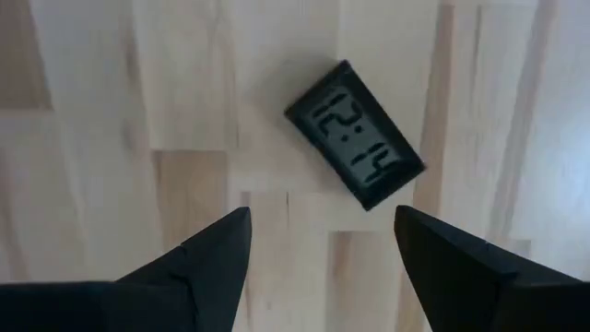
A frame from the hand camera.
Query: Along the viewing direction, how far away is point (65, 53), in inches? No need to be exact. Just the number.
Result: 5
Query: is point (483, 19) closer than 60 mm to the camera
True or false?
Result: False.
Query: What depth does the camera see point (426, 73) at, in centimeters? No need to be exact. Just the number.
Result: 14
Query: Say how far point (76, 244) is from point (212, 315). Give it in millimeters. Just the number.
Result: 135
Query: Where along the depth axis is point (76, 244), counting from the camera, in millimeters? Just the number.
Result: 160
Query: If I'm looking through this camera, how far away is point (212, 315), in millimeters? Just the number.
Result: 70
